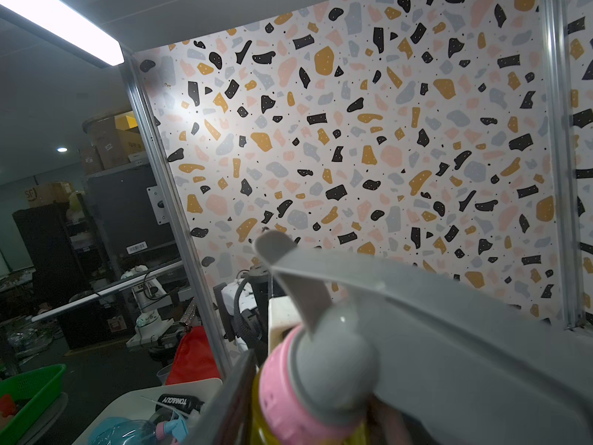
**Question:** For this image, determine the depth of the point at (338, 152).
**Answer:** 0.675 m.

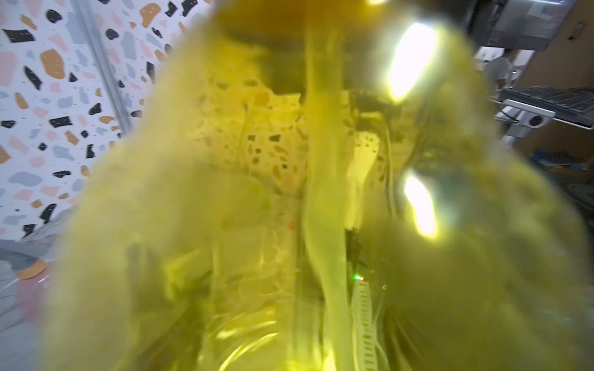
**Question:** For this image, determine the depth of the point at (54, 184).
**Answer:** 0.606 m.

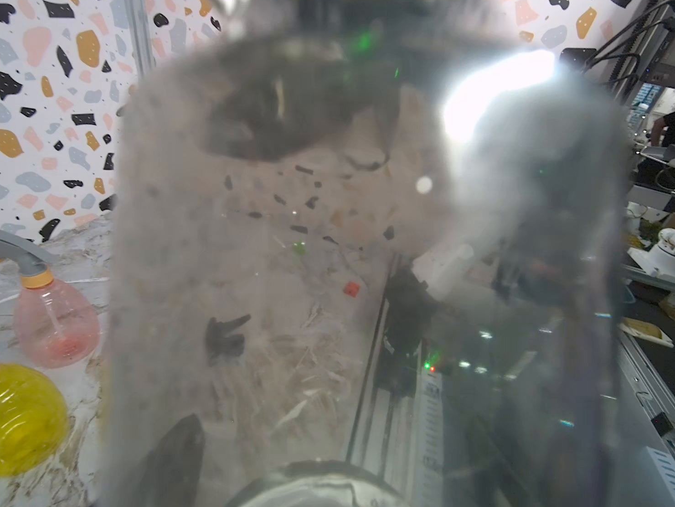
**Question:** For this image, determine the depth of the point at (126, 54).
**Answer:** 0.751 m.

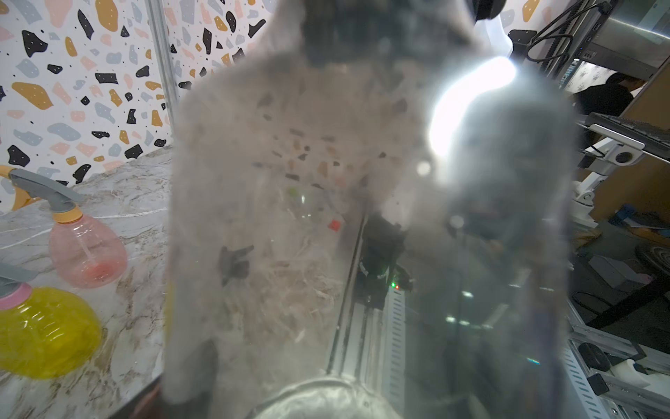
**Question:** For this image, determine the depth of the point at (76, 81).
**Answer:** 0.557 m.

